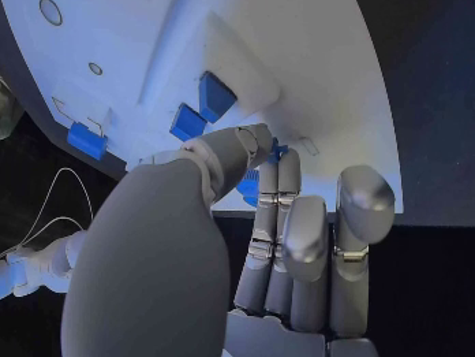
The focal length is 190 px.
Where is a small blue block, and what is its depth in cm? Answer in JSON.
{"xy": [216, 97], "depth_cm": 9.5}
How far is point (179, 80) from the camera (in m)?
0.10
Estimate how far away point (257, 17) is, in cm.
6.6
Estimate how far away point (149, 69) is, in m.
0.10
